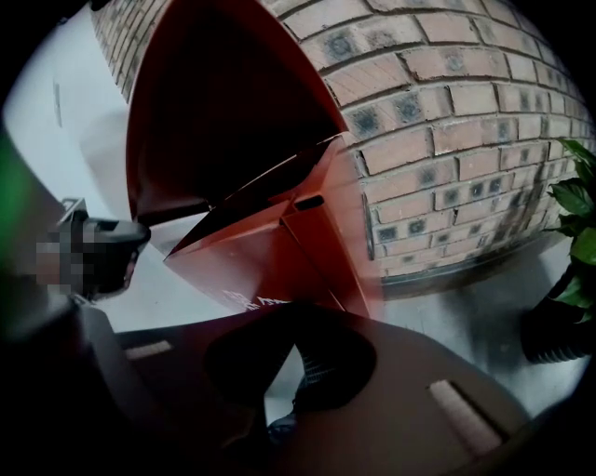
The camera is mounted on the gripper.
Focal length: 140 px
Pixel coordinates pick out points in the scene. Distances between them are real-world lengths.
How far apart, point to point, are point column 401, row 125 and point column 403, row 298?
54.4 centimetres

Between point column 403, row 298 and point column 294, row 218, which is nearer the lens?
point column 294, row 218

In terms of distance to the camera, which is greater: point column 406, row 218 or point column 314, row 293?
point column 406, row 218

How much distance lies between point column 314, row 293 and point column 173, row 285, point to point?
40.7 centimetres

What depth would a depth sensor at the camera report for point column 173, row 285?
29.0 centimetres

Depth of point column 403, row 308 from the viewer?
40.8 centimetres

